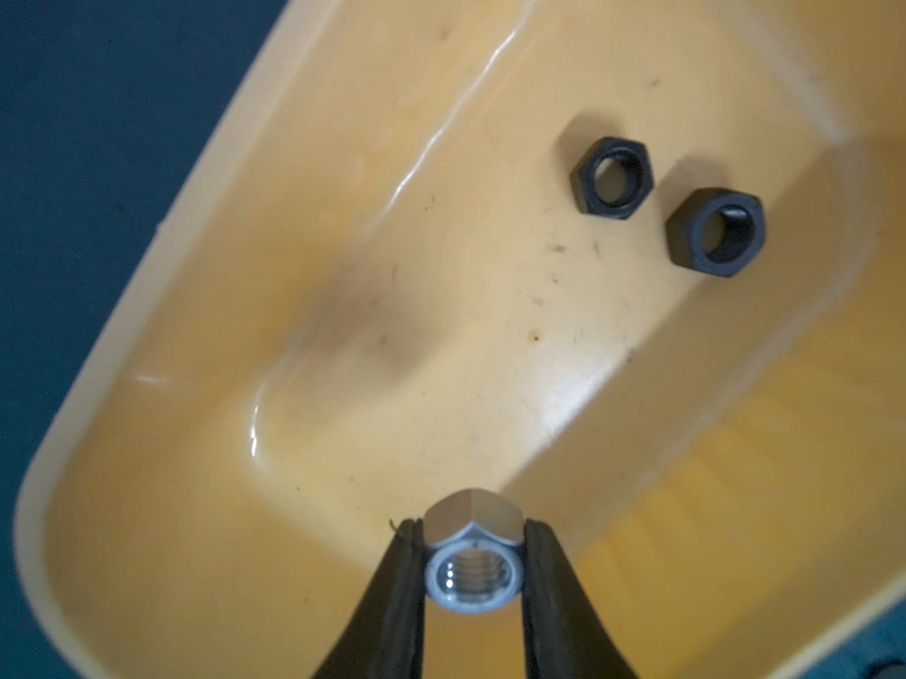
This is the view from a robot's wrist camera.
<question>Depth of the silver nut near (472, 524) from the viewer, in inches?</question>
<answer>3.1in.</answer>
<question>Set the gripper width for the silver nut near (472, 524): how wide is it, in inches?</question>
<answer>0.7in.</answer>
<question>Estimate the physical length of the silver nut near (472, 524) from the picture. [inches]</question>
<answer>1.0in.</answer>
